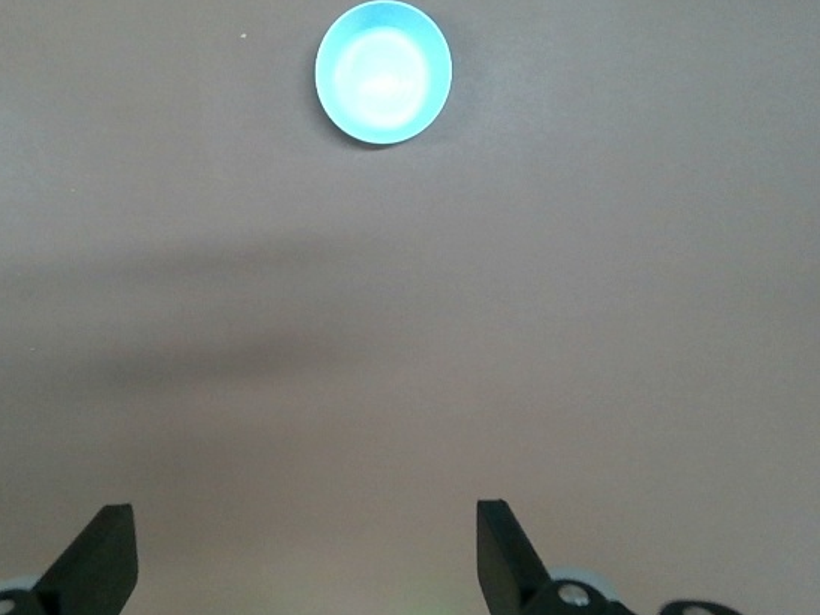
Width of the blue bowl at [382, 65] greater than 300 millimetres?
no
